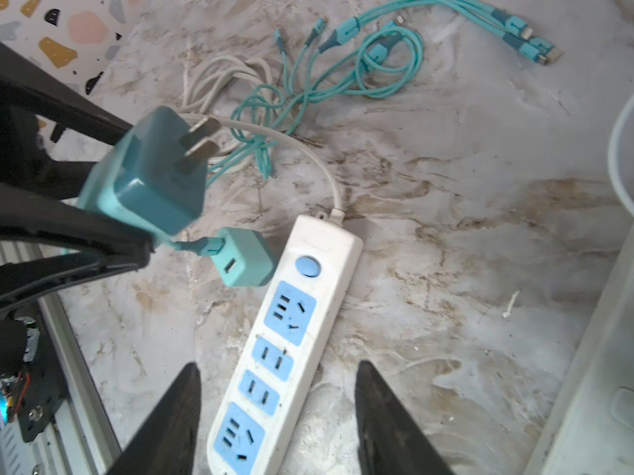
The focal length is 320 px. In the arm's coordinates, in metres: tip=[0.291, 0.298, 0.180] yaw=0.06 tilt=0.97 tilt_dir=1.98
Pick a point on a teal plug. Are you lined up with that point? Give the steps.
Teal plug: pixel (244, 263)
Spot straight below the gripper: (382, 363)
Offset right in the picture ~ -0.071 m
Offset up in the picture ~ 0.058 m
Picture right, in the arm's axes = (cos(yaw), sin(yaw)) = (cos(0.06), sin(0.06)) = (0.998, 0.060)
Picture up, in the arm's axes = (-sin(yaw), cos(yaw)) = (-0.060, 0.998)
Move = offset right * picture right + offset up * picture up = -0.071 * (0.998, 0.060) + 0.058 * (-0.060, 0.998) = (-0.074, 0.054) m
Goal = tip + move = (0.291, 0.298) + (-0.074, 0.054) = (0.217, 0.352) m
Distance to move = sqrt((-0.074)**2 + 0.054**2) = 0.092 m
Lined up (within 0.02 m)? 0.092 >= 0.02, so no
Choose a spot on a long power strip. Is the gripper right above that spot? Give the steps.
Long power strip: pixel (251, 431)
Spot straight below the gripper: (382, 363)
Offset right in the picture ~ -0.091 m
Offset up in the picture ~ -0.042 m
Picture right, in the arm's axes = (cos(yaw), sin(yaw)) = (cos(0.06), sin(0.06)) = (0.998, 0.060)
Picture up, in the arm's axes = (-sin(yaw), cos(yaw)) = (-0.060, 0.998)
Move = offset right * picture right + offset up * picture up = -0.091 * (0.998, 0.060) + (-0.042) * (-0.060, 0.998) = (-0.088, -0.047) m
Goal = tip + move = (0.291, 0.298) + (-0.088, -0.047) = (0.203, 0.251) m
Distance to move = sqrt((-0.088)**2 + (-0.047)**2) = 0.100 m
Lined up (within 0.02 m)? 0.100 >= 0.02, so no
